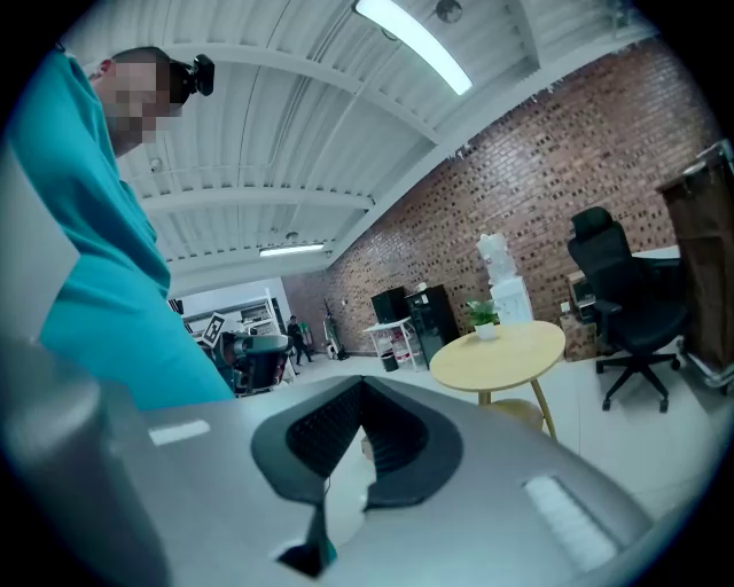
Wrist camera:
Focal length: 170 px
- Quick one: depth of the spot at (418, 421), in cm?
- The spot at (418, 421) lies at roughly 6.2cm from the camera.
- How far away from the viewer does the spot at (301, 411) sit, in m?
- The distance from the camera to the spot at (301, 411) is 0.065m.
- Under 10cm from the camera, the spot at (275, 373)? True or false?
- false
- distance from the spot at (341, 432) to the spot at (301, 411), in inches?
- Going straight from the spot at (341, 432) to the spot at (301, 411) covers 1.4in.
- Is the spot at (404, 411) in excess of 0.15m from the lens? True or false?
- false
